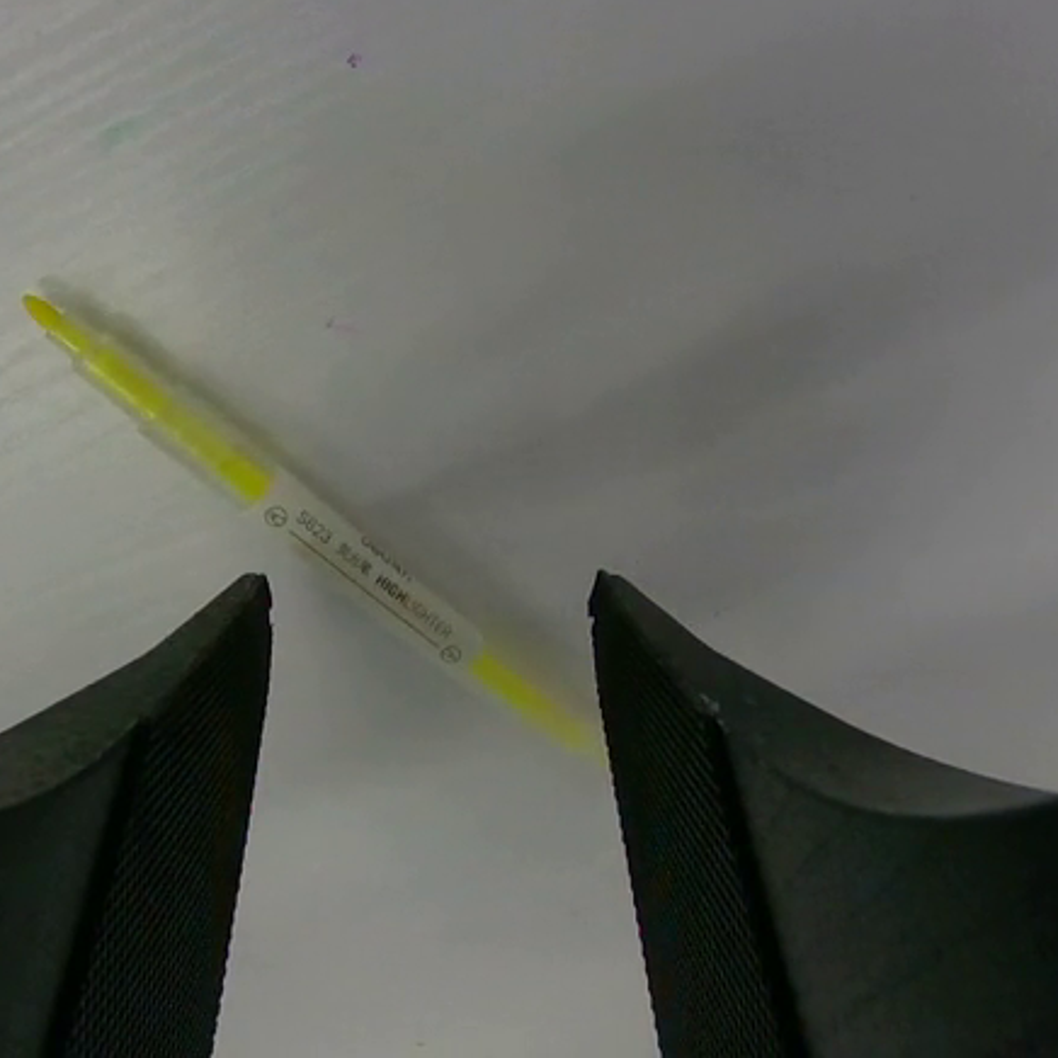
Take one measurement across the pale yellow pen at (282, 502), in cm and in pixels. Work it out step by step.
True size ≈ 13.6 cm
Opposite edges: (25, 297), (598, 754)
Apparent size = √((598 − 25)² + (754 − 297)²) = 733 px
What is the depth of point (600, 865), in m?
0.21
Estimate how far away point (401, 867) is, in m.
0.20
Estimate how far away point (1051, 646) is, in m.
0.19
